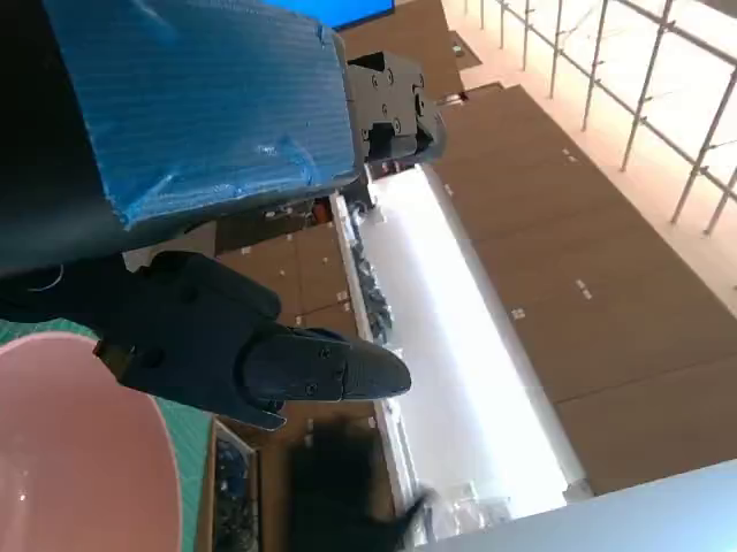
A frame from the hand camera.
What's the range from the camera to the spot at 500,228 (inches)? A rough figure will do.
94 in.
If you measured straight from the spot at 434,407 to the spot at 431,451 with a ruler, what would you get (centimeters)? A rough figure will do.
19 cm.
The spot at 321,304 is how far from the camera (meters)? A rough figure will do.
2.29 m.
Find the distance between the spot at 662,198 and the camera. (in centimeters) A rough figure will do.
273 cm.
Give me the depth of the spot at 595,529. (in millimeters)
899 mm.
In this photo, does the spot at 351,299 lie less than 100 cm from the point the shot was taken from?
No.
